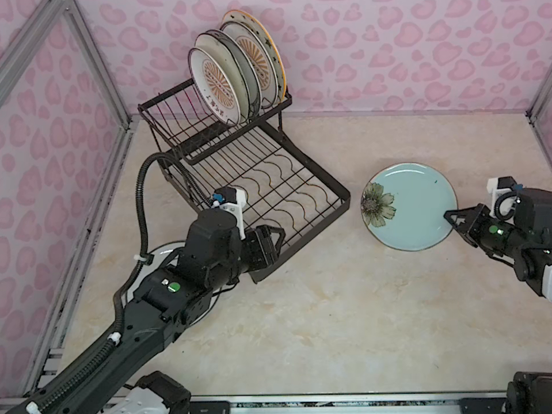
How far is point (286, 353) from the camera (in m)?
0.828
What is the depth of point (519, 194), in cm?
71.5
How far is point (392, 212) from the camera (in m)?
0.915
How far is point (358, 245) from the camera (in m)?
0.975
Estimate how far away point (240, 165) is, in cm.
109.4
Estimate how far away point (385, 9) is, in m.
1.025
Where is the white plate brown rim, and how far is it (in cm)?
(219, 56), 86.8 cm
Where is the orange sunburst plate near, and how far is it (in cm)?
(208, 83), 94.9 cm
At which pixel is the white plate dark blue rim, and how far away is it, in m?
(244, 61), 0.828 m
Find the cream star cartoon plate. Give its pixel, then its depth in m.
(229, 16), 0.902 m
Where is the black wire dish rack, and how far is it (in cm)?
(278, 184), 105.3 cm
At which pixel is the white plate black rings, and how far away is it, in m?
(125, 291), 0.603 m
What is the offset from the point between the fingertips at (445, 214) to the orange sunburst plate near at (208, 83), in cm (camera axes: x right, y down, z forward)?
-50.1, -28.0, 6.5
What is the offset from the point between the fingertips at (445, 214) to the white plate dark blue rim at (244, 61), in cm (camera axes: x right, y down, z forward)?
-40.4, -30.2, -5.6
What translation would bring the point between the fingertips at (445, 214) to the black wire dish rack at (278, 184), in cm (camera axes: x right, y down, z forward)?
-35.3, -4.9, 16.9
